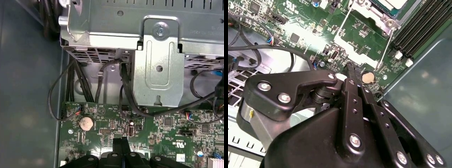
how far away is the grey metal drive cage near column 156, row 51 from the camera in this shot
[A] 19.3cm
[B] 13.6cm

[B] 13.6cm

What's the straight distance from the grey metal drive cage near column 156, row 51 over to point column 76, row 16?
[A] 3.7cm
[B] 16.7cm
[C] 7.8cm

[C] 7.8cm

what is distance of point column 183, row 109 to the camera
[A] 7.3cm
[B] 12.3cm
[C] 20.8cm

[C] 20.8cm

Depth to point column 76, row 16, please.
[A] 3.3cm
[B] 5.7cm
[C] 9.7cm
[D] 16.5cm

[C] 9.7cm

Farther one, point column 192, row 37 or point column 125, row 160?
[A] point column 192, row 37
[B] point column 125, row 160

[A] point column 192, row 37

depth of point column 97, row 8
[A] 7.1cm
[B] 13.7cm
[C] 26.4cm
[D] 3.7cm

[B] 13.7cm

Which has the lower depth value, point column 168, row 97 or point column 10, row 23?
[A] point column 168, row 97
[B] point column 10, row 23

[B] point column 10, row 23

